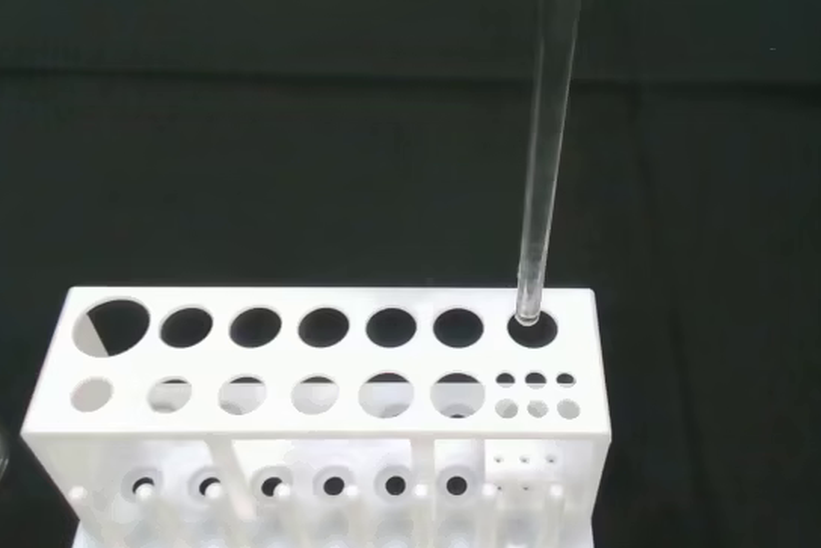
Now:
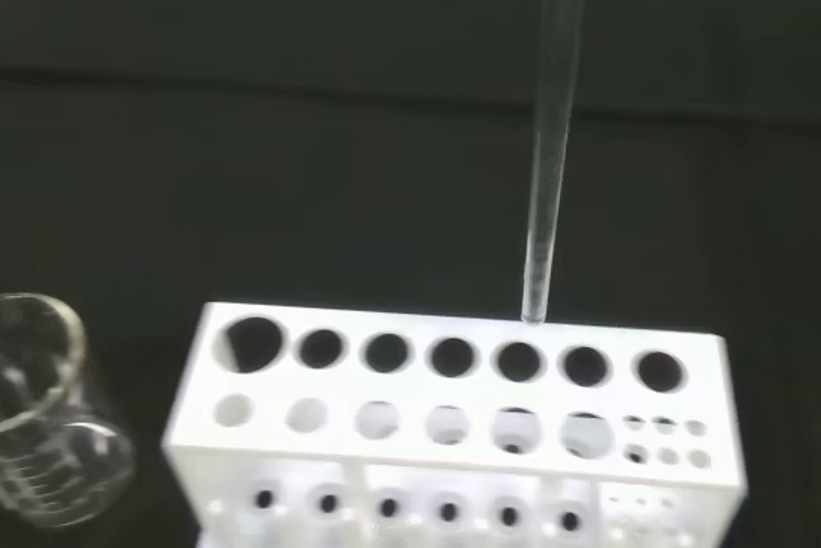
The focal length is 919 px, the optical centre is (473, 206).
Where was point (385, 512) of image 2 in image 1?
[267, 490]
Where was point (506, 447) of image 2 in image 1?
[379, 413]
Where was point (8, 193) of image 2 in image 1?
out of view
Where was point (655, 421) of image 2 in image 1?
[527, 376]
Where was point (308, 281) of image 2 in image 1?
[192, 266]
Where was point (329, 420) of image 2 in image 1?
[193, 397]
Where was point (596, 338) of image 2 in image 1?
[469, 300]
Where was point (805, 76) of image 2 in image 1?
[693, 39]
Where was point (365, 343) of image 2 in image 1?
[234, 319]
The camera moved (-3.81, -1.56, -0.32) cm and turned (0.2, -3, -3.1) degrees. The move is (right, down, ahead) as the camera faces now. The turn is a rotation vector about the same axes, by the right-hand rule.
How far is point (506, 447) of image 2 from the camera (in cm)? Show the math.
Match in image 1: (379, 413)
Lens distortion: small
Corrected for the turn = (379, 413) rotated by (-0.2, 3, 3.1) degrees = (416, 411)
Disparity in x = 416 − 506 = -90 px
Pixels from centre = 416 − 473 = -57 px
Depth = (focal length × move right − pixels from centre × move ahead) ÷ disparity = (919 × (-3.81) − (-57) × (-0.32)) ÷ (-90) = (-3501.39 − 18.24) ÷ (-90) = -3519.63 ÷ (-90) = 39.1 cm
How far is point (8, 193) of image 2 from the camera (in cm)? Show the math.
Match in image 1: out of view, so can't triangulate
Depth ≈ 57.6 cm
